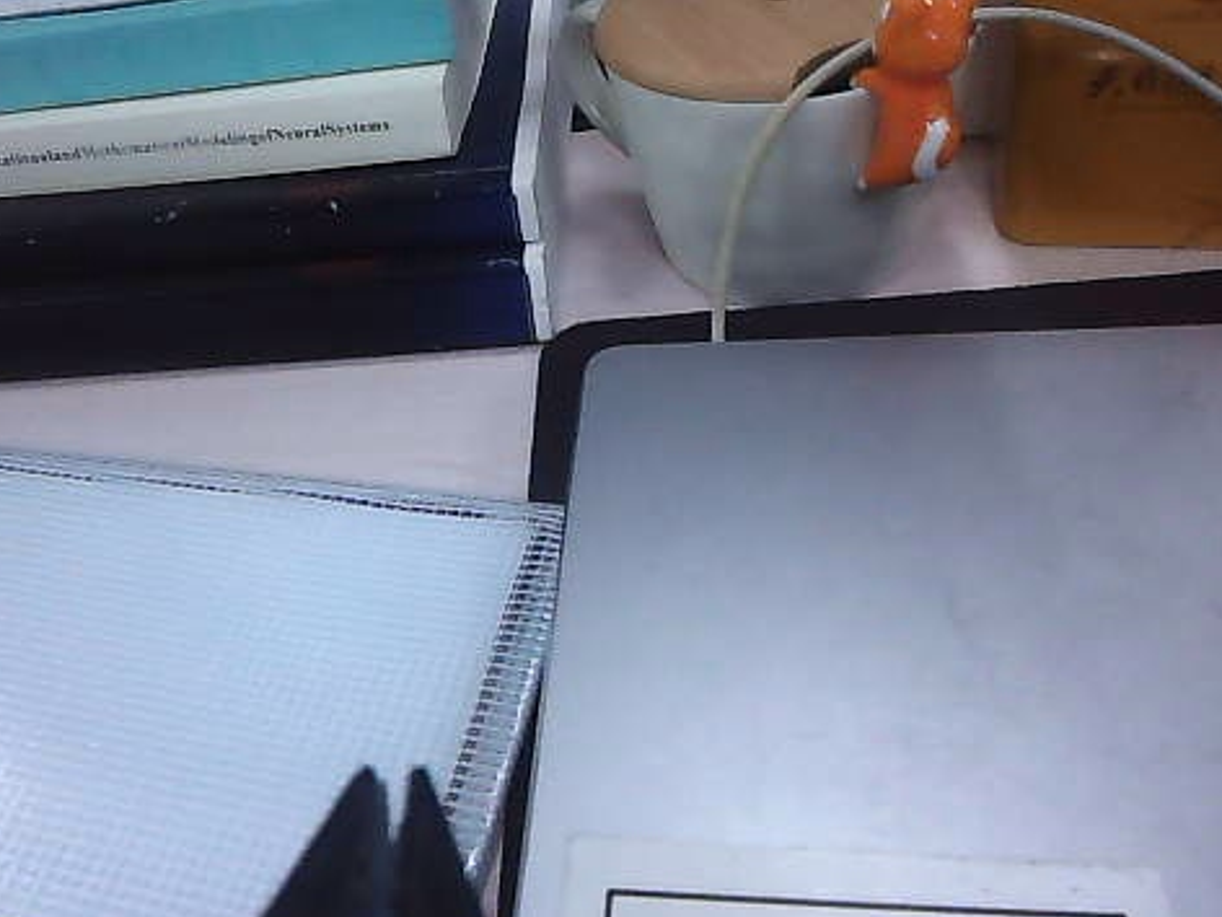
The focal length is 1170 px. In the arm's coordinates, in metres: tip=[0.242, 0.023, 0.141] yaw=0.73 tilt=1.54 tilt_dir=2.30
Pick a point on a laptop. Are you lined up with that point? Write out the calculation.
Laptop: at (938, 591)
Going straight down, the gripper lands: below the picture
Error right in the picture ≈ 0.075 m
Error up in the picture ≈ 0.106 m
Picture right, in the arm's axes = (cos(yaw), sin(yaw)) = (cos(0.73), sin(0.73)) = (0.745, 0.667)
Picture up, in the arm's axes = (-sin(yaw), cos(yaw)) = (-0.667, 0.745)
Move = error right × picture right + error up × picture up = 0.075 × (0.745, 0.667) + 0.106 × (-0.667, 0.745) = (-0.015, 0.129) m
Target = tip + move = (0.242, 0.023) + (-0.015, 0.129) = (0.227, 0.152) m
Length of the move = √((-0.015)² + 0.129²) = 0.130 m
Lined up (within 0.02 m)? 0.130 ≥ 0.02, so no
